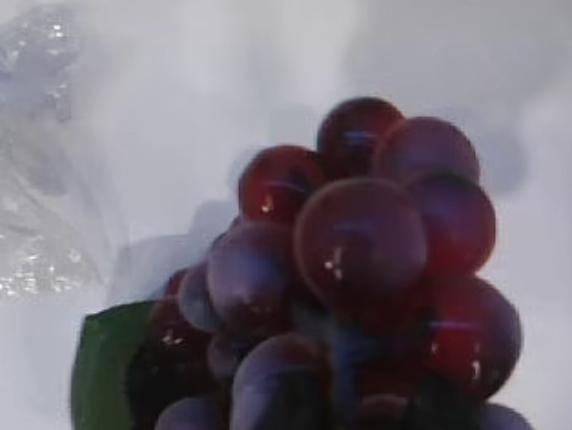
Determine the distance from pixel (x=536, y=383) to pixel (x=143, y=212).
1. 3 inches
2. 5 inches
2.

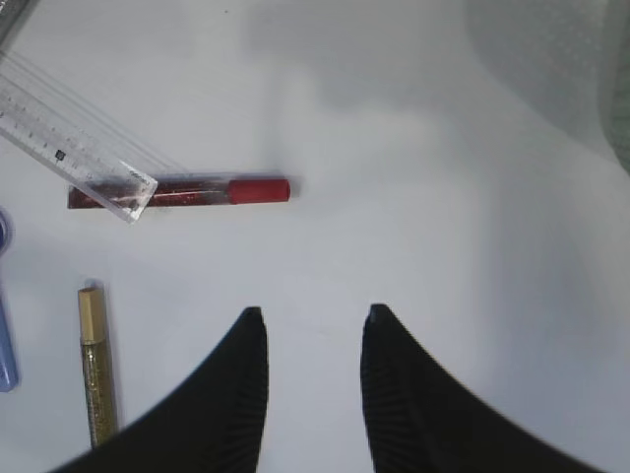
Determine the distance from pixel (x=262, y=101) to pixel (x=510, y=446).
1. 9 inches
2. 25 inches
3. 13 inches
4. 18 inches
1.

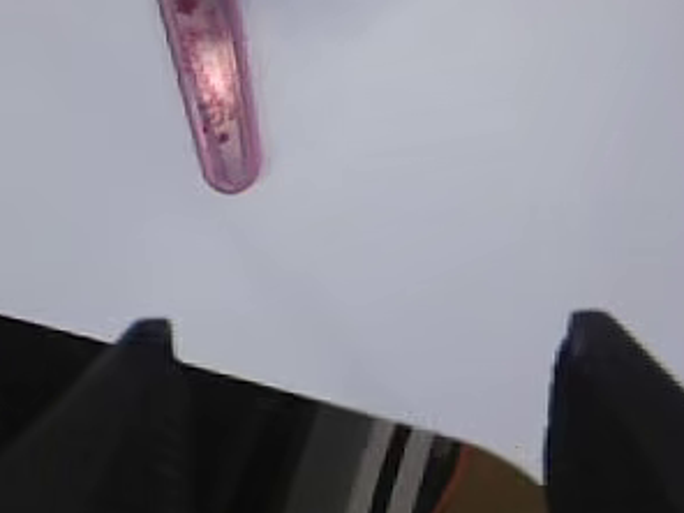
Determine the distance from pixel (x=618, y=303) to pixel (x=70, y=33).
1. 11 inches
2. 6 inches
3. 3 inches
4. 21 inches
2.

